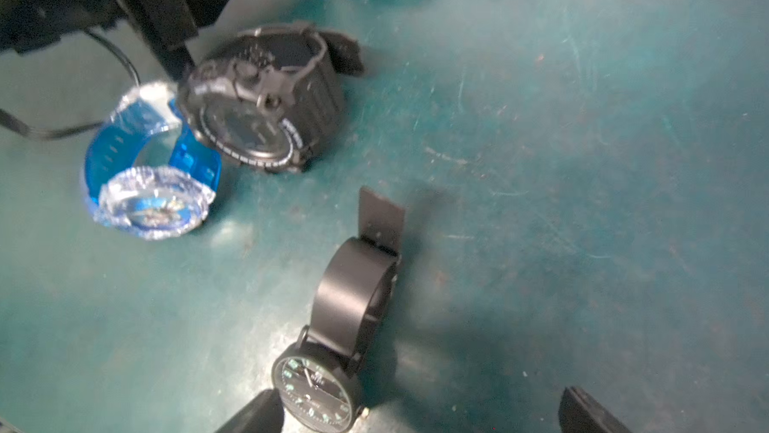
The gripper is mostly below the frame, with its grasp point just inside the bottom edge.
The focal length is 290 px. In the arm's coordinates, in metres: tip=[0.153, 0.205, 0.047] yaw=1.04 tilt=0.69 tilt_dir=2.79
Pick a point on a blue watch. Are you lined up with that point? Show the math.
Blue watch: pixel (149, 186)
Going straight down, the gripper lands at: (432, 378)
Error right in the picture ≈ -0.123 m
Error up in the picture ≈ 0.079 m
Picture right, in the arm's axes = (cos(yaw), sin(yaw)) = (cos(1.04), sin(1.04)) = (0.506, 0.862)
Picture up, in the arm's axes = (-sin(yaw), cos(yaw)) = (-0.862, 0.506)
Move = error right × picture right + error up × picture up = -0.123 × (0.506, 0.862) + 0.079 × (-0.862, 0.506) = (-0.130, -0.066) m
New position = tip + move = (0.153, 0.205) + (-0.130, -0.066) = (0.023, 0.139) m
Distance to move = √((-0.130)² + (-0.066)²) = 0.146 m
Lined up (within 0.02 m)? 0.146 ≥ 0.02, so no
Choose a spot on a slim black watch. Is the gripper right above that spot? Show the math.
Slim black watch: pixel (335, 338)
Going straight down, the gripper lands at: (432, 378)
Error right in the picture ≈ -0.033 m
Error up in the picture ≈ 0.019 m
Picture right, in the arm's axes = (cos(yaw), sin(yaw)) = (cos(1.04), sin(1.04)) = (0.506, 0.862)
Picture up, in the arm's axes = (-sin(yaw), cos(yaw)) = (-0.862, 0.506)
Move = error right × picture right + error up × picture up = -0.033 × (0.506, 0.862) + 0.019 × (-0.862, 0.506) = (-0.033, -0.019) m
New position = tip + move = (0.153, 0.205) + (-0.033, -0.019) = (0.120, 0.186) m
Distance to move = √((-0.033)² + (-0.019)²) = 0.038 m
Lined up (within 0.02 m)? 0.038 ≥ 0.02, so no
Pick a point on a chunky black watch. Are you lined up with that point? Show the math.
Chunky black watch: pixel (265, 102)
Going straight down, the gripper lands at: (432, 378)
Error right in the picture ≈ -0.062 m
Error up in the picture ≈ 0.106 m
Picture right, in the arm's axes = (cos(yaw), sin(yaw)) = (cos(1.04), sin(1.04)) = (0.506, 0.862)
Picture up, in the arm's axes = (-sin(yaw), cos(yaw)) = (-0.862, 0.506)
Move = error right × picture right + error up × picture up = -0.062 × (0.506, 0.862) + 0.106 × (-0.862, 0.506) = (-0.123, 0.000) m
New position = tip + move = (0.153, 0.205) + (-0.123, 0.000) = (0.030, 0.205) m
Distance to move = √((-0.123)² + 0.000²) = 0.123 m
Lined up (within 0.02 m)? 0.123 ≥ 0.02, so no
